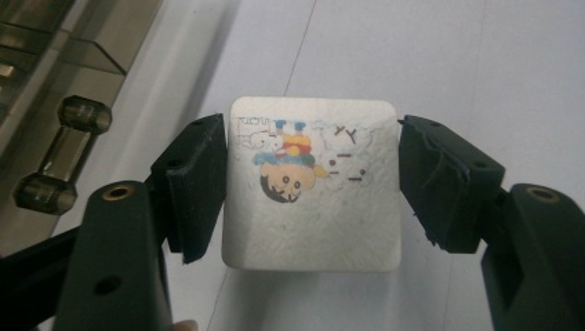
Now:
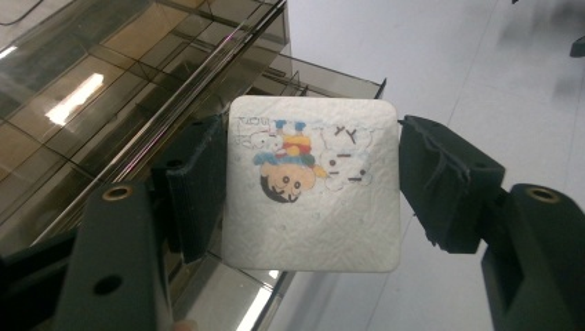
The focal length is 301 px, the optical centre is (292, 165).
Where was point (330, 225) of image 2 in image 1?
moved
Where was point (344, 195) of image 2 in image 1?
moved
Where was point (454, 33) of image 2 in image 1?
out of view
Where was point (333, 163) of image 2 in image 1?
moved
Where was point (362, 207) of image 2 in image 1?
moved
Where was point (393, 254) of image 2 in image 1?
moved
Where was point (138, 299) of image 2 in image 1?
on the gripper
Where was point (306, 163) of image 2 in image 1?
moved
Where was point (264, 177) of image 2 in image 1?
moved
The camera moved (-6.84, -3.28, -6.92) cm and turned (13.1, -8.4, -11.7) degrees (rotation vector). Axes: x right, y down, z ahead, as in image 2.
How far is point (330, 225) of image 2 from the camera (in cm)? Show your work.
Match in image 1: it moved, so can't triangulate
Depth ≈ 8.6 cm
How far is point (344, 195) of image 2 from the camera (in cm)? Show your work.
Match in image 1: it moved, so can't triangulate
Depth ≈ 8.7 cm
